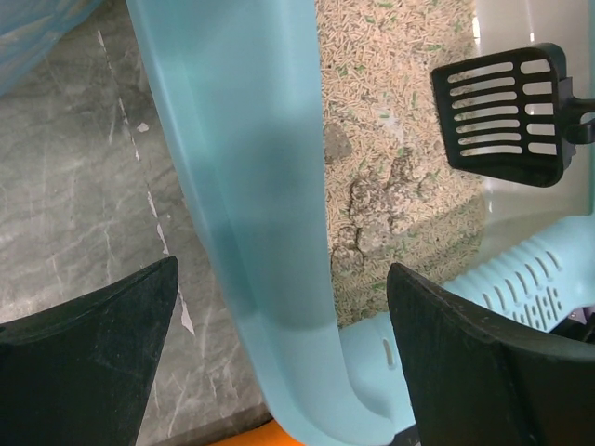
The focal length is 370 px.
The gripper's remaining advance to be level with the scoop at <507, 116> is 0.166 m.
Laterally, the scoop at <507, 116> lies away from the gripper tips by 0.168 m to the right.
